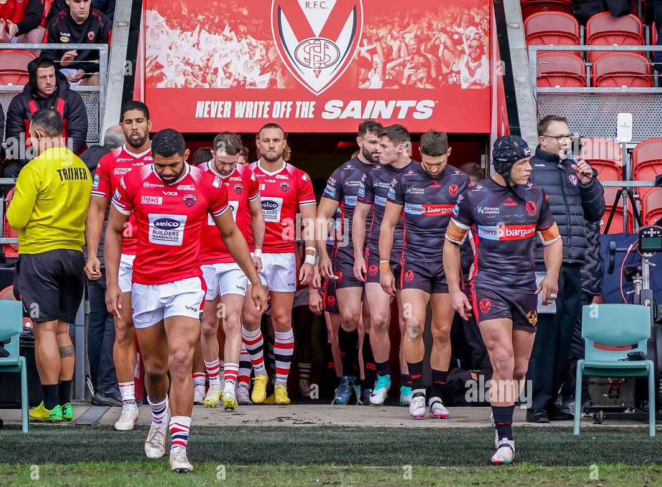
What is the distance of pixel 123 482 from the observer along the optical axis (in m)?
6.88

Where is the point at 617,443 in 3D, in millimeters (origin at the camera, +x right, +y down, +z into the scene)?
(2164, 1512, 8932)

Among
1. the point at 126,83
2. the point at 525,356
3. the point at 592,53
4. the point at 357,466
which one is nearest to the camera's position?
the point at 357,466

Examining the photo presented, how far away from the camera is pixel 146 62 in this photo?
13744mm

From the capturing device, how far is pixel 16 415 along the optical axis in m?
11.0

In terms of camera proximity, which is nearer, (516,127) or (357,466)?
(357,466)

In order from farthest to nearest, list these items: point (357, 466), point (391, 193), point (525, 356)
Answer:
1. point (391, 193)
2. point (525, 356)
3. point (357, 466)

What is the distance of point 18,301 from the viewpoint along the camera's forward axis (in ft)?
33.6

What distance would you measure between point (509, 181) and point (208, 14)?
20.6 feet

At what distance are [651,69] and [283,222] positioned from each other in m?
6.12

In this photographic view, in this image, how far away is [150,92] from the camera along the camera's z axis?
13.7 metres

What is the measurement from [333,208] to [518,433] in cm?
333

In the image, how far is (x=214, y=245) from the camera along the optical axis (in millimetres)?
11221

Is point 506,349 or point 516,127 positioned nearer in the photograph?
point 506,349

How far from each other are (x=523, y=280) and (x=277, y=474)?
2551 mm

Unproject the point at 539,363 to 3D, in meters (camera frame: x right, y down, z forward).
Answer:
(1.82, 1.05, 10.32)

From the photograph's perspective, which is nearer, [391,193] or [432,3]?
[391,193]

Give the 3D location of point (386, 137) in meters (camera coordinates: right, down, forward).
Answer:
(0.53, -1.02, 11.33)

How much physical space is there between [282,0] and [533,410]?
20.2ft

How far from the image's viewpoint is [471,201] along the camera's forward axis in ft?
29.0

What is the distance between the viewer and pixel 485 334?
855 centimetres

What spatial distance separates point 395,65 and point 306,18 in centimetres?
120

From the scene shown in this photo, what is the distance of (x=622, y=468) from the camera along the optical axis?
7.62m
